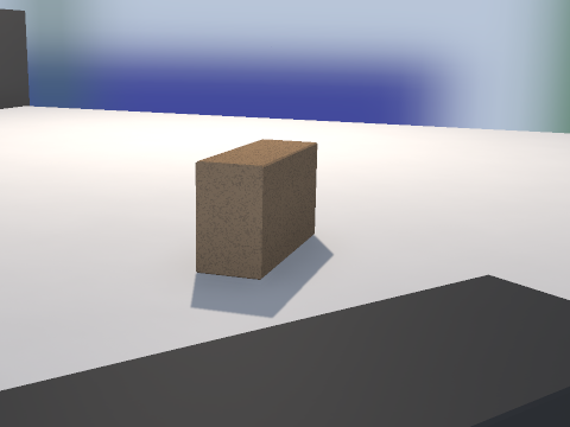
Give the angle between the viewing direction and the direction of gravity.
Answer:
Around 78 degrees.
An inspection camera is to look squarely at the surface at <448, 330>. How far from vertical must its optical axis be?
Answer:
Around 0 degrees.
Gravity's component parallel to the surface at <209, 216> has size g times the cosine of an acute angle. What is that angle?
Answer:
Around 0 degrees.
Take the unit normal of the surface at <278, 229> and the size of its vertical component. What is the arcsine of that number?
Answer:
Around 0 degrees.
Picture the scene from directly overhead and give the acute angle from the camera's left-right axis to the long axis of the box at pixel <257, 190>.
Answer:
Around 73 degrees.
